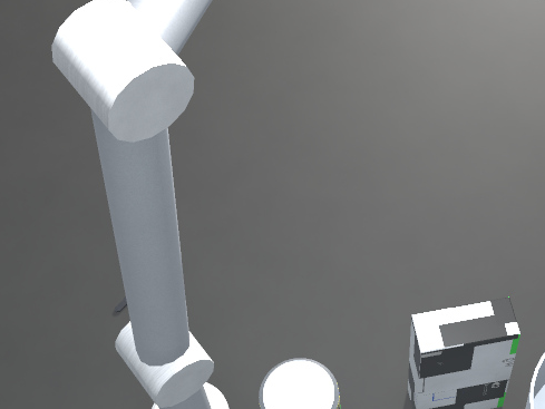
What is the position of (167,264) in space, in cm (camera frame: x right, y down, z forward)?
(-7.7, 4.4, 83.8)

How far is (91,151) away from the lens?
1333mm

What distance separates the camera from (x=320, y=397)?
1.034 m

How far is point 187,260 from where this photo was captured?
1.247 m

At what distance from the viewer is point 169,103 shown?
2.243ft

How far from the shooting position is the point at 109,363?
3.904 feet

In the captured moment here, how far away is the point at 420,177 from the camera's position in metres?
1.277

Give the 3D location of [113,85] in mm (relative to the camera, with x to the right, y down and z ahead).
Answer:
(-91, -68, 651)

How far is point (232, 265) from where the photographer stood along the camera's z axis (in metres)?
1.238

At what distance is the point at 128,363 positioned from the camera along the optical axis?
985mm
